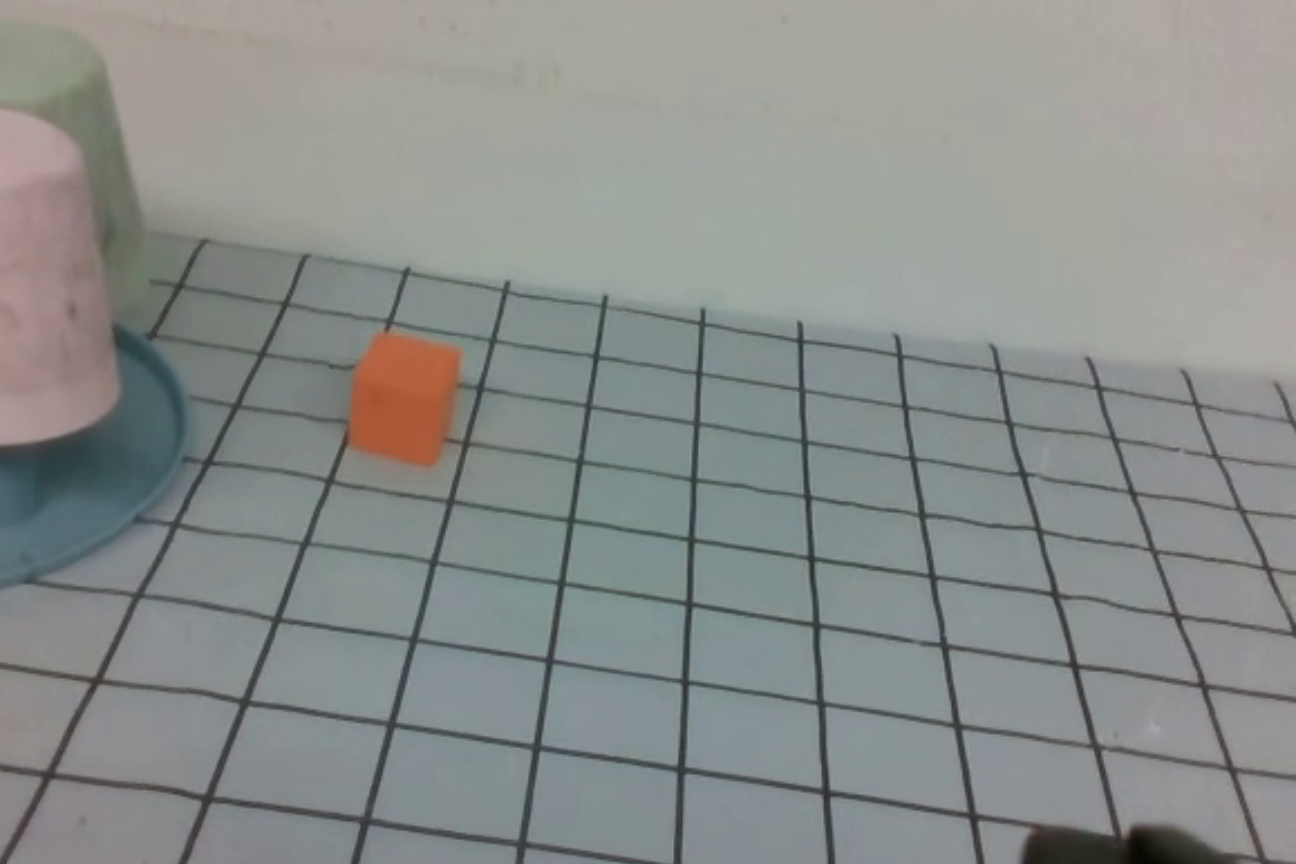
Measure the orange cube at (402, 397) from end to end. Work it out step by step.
True span: about 4.9 cm
Opposite edges: (390, 455), (415, 339)
Span in the image = sqrt((415 - 390)^2 + (455 - 339)^2) = 119 px
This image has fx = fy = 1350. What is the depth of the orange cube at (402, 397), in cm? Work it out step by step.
Distance = focal length * true span / span in the image = 1350 * 4.9 / 119 = 55.6 cm
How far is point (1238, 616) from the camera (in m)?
0.559
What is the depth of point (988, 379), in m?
0.671
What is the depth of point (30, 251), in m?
0.411
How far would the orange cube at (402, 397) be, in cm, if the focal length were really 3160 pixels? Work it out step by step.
Distance = focal length * true span / span in the image = 3160 * 4.9 / 119 = 130.1 cm
